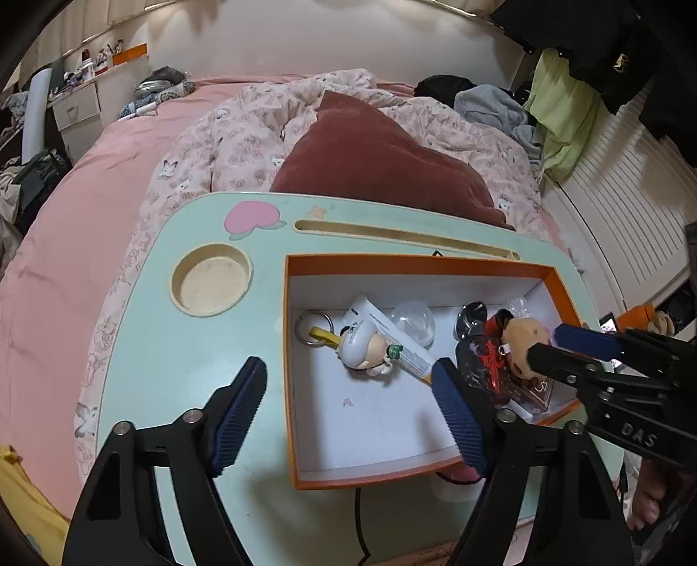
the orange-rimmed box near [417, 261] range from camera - 19 cm
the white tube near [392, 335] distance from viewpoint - 19 cm
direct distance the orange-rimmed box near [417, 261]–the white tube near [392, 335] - 6 cm
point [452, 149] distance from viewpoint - 70 cm
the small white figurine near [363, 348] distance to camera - 18 cm
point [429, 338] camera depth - 21 cm
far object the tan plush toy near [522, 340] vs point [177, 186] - point [177, 186]
